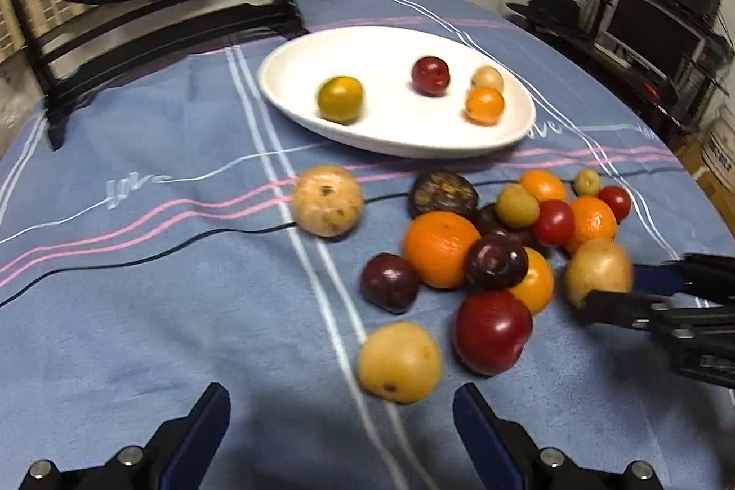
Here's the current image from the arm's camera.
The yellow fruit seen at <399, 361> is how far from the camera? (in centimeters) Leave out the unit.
14.5
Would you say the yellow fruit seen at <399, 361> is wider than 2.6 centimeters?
yes
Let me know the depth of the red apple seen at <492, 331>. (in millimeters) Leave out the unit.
147
